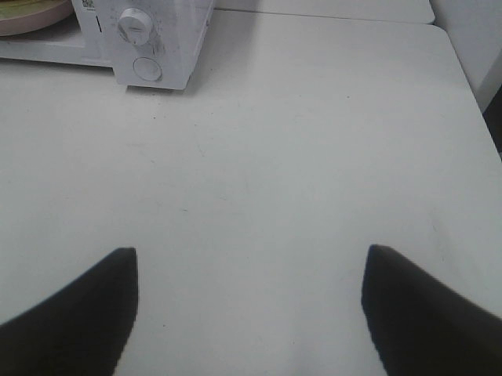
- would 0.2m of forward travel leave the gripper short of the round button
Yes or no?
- Yes.
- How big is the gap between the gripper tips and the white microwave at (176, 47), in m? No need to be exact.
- 0.41m.
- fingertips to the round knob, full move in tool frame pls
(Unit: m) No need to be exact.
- 0.12m to the left, 0.07m up and 0.37m forward.
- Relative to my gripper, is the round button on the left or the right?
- Left.
